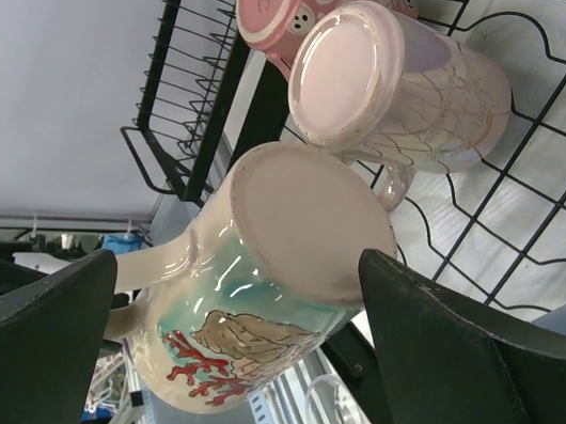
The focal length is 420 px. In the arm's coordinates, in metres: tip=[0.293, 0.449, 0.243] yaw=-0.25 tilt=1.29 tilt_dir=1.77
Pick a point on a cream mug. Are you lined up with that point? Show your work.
Cream mug: at (387, 92)
Spot straight below the gripper: (510, 262)
Gap right in the picture ≈ 0.004 m
Gap up in the picture ≈ 0.081 m
Picture right, in the arm's axes = (cos(yaw), sin(yaw)) = (cos(-0.25), sin(-0.25)) = (0.969, -0.247)
Picture up, in the arm's axes = (-sin(yaw), cos(yaw)) = (0.247, 0.969)
Move = gap right · picture right + gap up · picture up = 0.004 · (0.969, -0.247) + 0.081 · (0.247, 0.969) = (0.024, 0.078) m
Goal = tip + move = (0.293, 0.449) + (0.024, 0.078) = (0.317, 0.527) m
Distance to move = √(0.024² + 0.078²) = 0.082 m
Lined up (within 0.02 m)? 0.082 ≥ 0.02, so no
